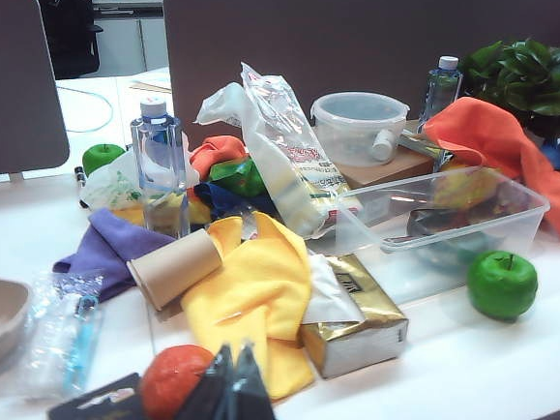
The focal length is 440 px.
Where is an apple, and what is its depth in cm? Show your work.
Position in the image: (502, 280)
Opposite edges: (502, 251), (502, 318)
Size in pixels = 318 − 251 = 67 px
True size ≈ 8.3 cm
Depth = focal length × true size ÷ size in pixels = 440 × 8.3 ÷ 67 = 54.5 cm
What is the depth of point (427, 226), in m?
0.667
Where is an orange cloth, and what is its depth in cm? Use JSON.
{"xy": [483, 134], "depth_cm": 71.0}
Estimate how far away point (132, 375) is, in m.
0.461
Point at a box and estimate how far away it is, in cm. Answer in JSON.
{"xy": [451, 193], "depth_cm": 71.5}
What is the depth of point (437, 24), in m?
0.931
